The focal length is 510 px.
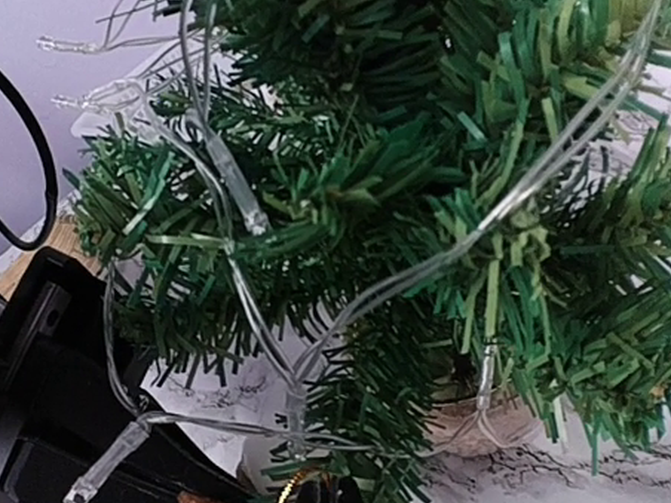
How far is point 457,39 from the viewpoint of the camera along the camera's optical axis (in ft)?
0.342

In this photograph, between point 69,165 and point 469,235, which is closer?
point 469,235

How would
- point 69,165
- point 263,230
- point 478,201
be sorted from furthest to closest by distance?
point 69,165
point 263,230
point 478,201

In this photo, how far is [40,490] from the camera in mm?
115

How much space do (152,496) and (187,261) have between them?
0.226 feet

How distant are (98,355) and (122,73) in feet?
2.102

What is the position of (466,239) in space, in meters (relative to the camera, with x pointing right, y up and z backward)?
(0.022, 0.002, -0.082)

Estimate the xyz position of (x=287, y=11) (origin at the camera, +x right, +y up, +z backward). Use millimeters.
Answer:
(-9, 45, -88)

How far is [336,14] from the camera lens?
94 mm

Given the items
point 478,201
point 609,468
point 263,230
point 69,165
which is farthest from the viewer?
point 69,165

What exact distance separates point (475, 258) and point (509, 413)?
132 millimetres

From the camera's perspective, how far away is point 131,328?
126 millimetres

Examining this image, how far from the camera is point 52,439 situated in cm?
12.3

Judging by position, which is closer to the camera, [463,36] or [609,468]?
[463,36]

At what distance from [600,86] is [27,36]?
727 mm

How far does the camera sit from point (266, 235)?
0.098m

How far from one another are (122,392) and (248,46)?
0.100 meters

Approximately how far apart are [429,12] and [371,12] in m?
0.015

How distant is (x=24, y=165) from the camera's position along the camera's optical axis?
2.095 feet

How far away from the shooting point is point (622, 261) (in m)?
0.102

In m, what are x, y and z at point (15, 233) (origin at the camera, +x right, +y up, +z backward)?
(-0.479, 0.025, -0.665)

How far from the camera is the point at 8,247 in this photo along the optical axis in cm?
66.5

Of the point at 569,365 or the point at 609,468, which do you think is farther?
the point at 609,468
